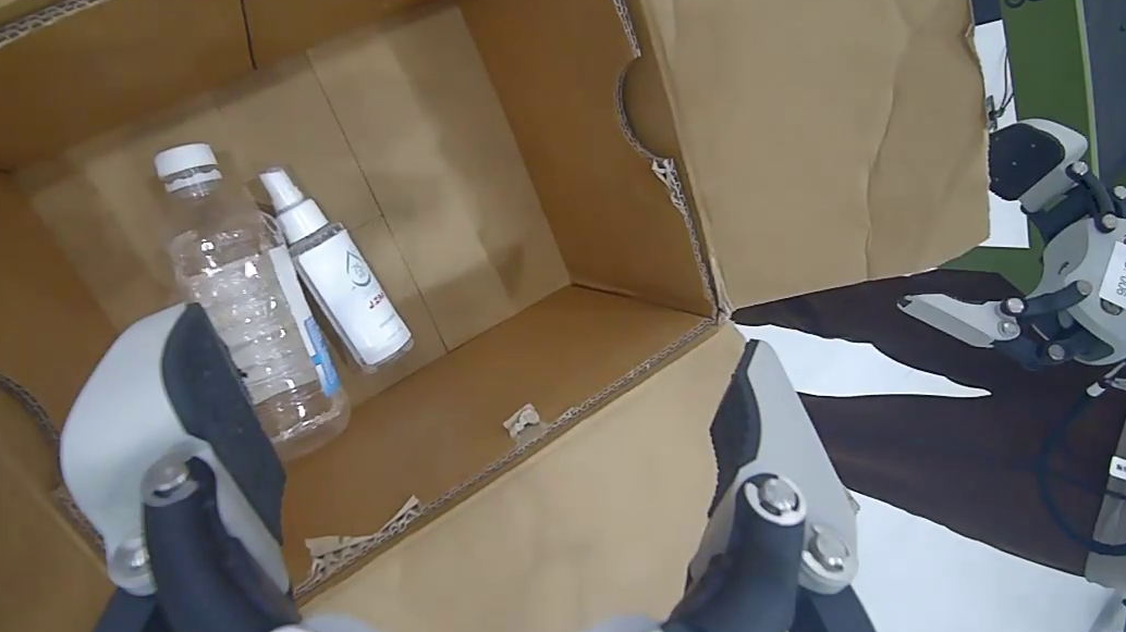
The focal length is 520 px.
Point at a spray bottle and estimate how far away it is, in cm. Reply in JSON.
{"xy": [343, 286], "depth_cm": 31.9}
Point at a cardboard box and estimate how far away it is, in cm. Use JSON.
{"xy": [517, 69], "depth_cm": 32.6}
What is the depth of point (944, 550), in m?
1.839
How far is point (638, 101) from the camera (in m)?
0.249
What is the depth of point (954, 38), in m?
0.188
